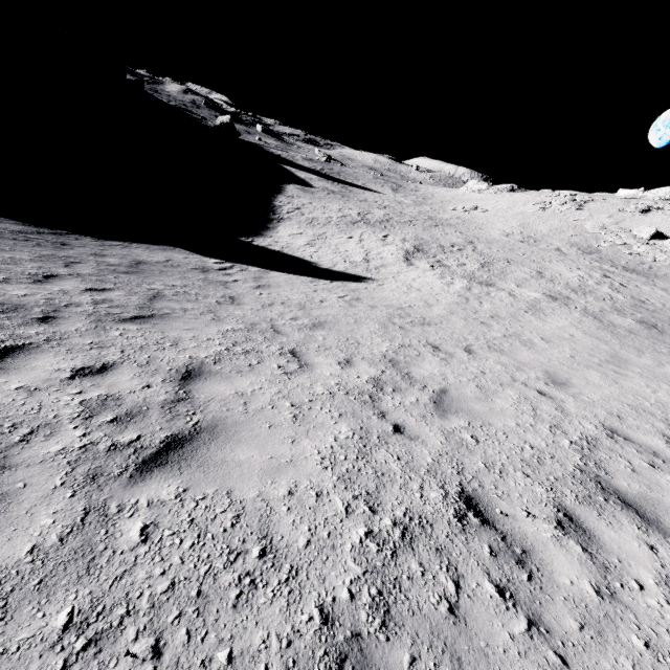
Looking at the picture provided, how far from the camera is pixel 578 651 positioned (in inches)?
90.4

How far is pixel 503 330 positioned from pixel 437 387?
22.8 ft

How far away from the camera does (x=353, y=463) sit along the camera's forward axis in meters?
3.68

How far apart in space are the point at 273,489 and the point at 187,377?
242cm

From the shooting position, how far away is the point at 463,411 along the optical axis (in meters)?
5.55

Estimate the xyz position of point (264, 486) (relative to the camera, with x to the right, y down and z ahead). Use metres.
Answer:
(-0.65, 1.38, 3.06)

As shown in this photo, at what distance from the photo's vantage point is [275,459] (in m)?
3.47

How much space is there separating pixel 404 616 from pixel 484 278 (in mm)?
20165

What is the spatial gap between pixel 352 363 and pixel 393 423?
2211mm

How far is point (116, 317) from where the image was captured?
20.7 feet

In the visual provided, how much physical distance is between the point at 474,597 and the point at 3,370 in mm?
5263

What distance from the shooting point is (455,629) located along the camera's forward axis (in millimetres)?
2246

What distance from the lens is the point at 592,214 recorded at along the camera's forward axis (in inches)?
1703

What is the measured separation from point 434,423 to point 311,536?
2915 mm

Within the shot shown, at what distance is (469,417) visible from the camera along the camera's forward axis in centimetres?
541

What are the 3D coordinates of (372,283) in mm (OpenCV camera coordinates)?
(1851, -2581, 16688)

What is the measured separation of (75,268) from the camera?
8.70 meters

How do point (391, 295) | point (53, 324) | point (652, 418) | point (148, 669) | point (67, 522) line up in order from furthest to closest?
point (391, 295)
point (652, 418)
point (53, 324)
point (67, 522)
point (148, 669)

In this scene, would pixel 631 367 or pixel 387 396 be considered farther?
pixel 631 367

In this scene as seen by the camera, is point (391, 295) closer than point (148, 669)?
No

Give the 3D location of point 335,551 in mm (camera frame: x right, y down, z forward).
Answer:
(4, 1676, 2598)

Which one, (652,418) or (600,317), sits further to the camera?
(600,317)

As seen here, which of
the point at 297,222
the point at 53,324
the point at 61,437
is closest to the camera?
the point at 61,437
